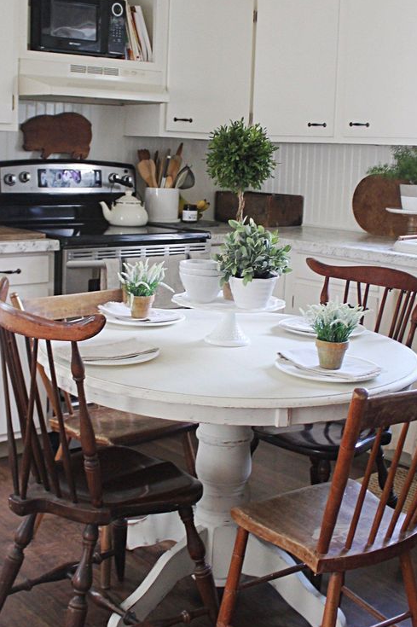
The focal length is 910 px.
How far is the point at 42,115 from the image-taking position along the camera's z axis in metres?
4.34

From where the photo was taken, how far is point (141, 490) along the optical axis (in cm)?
234

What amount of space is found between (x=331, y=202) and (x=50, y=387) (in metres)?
2.54

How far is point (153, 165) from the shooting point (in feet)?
15.3

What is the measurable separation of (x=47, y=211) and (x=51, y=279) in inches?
24.3

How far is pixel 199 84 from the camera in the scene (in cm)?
459

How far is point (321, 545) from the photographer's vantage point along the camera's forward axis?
2.08 metres

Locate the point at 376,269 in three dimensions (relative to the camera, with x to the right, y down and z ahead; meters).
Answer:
(0.60, -0.16, 3.26)

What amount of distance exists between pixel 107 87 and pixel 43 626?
2.53 meters

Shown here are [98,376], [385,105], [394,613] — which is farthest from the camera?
[385,105]

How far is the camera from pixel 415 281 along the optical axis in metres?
3.12

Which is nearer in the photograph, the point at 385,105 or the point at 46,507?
the point at 46,507

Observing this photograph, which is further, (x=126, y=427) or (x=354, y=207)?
(x=354, y=207)

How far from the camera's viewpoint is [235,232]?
8.51 ft

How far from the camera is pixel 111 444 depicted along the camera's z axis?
274 centimetres

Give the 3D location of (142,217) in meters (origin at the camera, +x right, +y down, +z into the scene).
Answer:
(-0.32, -0.47, 4.45)

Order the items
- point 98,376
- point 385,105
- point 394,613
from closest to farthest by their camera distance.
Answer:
point 98,376, point 394,613, point 385,105

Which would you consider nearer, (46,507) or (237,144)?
(46,507)

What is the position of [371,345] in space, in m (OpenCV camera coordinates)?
(0.49, 0.09, 2.74)

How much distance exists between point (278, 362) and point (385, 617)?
0.84 meters

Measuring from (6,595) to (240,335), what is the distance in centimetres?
96

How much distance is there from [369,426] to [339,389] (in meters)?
0.32

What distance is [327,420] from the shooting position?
225cm
